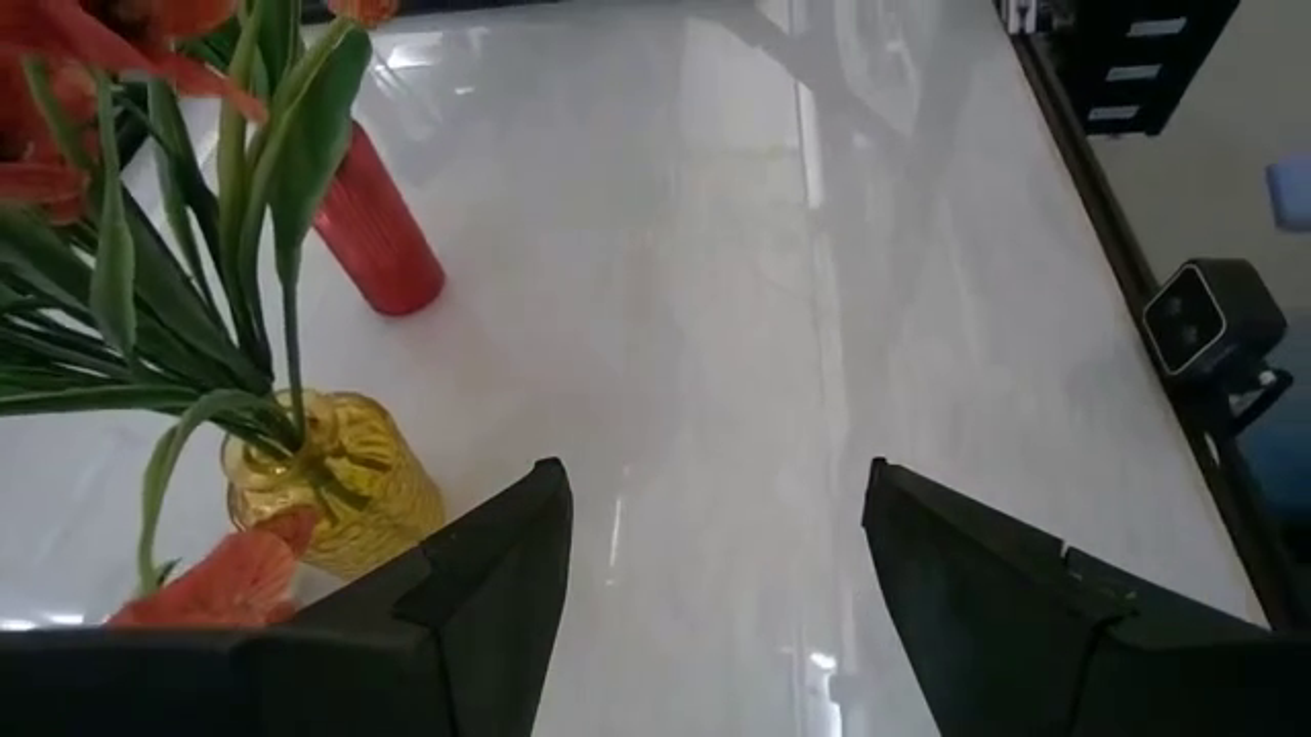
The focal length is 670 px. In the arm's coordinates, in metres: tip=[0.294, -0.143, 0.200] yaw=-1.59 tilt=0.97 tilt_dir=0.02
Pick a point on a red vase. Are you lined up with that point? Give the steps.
Red vase: pixel (365, 226)
Where the gripper would land if lowered vertically: (720, 707)
Offset right in the image ≈ -0.201 m
Offset up in the image ≈ 0.259 m
Image right, in the arm's axes = (cos(yaw), sin(yaw)) = (cos(-1.59), sin(-1.59)) = (-0.019, -1.000)
Image up, in the arm's axes = (-sin(yaw), cos(yaw)) = (1.000, -0.019)
Move = offset right * image right + offset up * image up = -0.201 * (-0.019, -1.000) + 0.259 * (1.000, -0.019) = (0.263, 0.196) m
New position = tip + move = (0.294, -0.143) + (0.263, 0.196) = (0.557, 0.053) m
Length of the move = sqrt(0.263^2 + 0.196^2) = 0.328 m
Lined up (within 0.02 m)? 0.328 >= 0.02, so no
